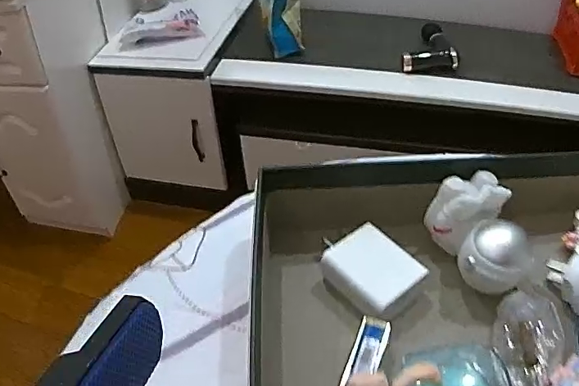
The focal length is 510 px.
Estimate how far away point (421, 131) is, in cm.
105.1
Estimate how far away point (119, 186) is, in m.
1.20
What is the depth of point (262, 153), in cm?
113.0
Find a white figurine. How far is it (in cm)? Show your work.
Pixel: (461, 203)
Endpoints: (442, 183), (478, 222)
Span in pixels = sqrt((478 - 442)^2 + (222 - 183)^2) = 53 px
Real span ≈ 3.0 cm
Distance from the camera = focal length * real span / span in pixels = 510 * 3.0 / 53 = 28.9 cm
